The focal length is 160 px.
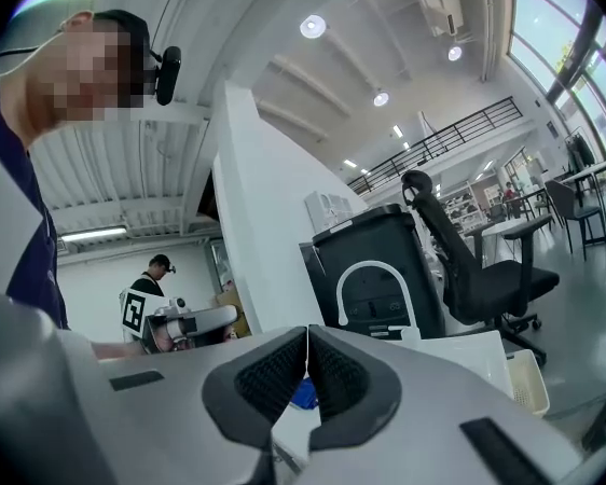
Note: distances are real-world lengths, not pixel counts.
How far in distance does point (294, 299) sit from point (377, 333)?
1.588 ft

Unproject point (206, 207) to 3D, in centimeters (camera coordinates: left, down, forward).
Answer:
(172.9, -63.3, 266.9)

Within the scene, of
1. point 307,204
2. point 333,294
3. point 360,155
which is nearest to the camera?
point 333,294

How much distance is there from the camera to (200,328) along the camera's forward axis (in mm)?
181

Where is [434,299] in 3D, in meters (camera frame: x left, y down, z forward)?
(-0.674, 0.290, 0.673)

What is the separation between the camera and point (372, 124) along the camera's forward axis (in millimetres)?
4586

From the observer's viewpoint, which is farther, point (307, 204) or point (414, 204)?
point (307, 204)

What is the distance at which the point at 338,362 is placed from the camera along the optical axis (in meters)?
0.073

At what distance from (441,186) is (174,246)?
7.751 m

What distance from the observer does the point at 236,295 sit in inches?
62.47

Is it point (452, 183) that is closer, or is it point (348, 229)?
point (348, 229)

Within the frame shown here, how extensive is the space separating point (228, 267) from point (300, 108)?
4.971 m

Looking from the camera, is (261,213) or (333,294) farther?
(333,294)

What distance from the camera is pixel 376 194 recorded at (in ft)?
17.729

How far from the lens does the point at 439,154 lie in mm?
3804

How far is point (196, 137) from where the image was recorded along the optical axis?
1482 millimetres

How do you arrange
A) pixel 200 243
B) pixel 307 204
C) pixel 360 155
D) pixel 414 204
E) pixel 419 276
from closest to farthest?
pixel 419 276, pixel 414 204, pixel 307 204, pixel 200 243, pixel 360 155

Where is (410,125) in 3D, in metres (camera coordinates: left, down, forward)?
(-3.452, -3.851, 4.064)

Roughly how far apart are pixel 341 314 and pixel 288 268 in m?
0.346

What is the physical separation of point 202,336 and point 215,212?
9.879 feet

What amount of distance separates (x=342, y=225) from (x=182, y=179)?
2462 mm

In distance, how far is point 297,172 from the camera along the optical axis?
2610 mm

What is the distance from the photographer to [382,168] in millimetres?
5209
